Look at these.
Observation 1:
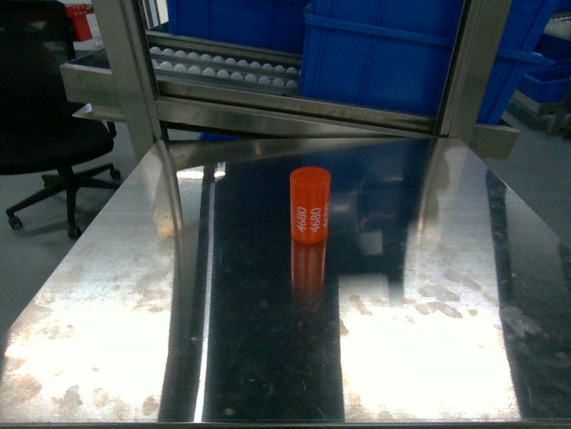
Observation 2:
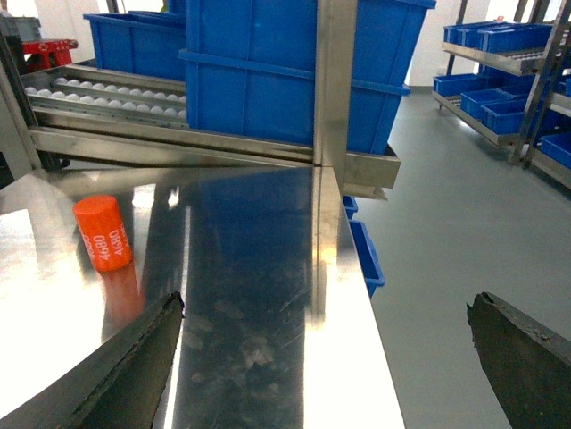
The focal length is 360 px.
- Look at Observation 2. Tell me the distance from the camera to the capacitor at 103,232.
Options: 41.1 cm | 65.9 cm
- 41.1 cm
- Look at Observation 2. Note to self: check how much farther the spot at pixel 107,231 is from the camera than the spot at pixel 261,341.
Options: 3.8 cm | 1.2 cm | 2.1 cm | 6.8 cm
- 6.8 cm
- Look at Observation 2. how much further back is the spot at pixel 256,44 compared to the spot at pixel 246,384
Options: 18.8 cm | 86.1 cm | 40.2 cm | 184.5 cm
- 40.2 cm
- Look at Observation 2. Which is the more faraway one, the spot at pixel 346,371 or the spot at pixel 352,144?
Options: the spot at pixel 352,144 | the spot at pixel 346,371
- the spot at pixel 352,144
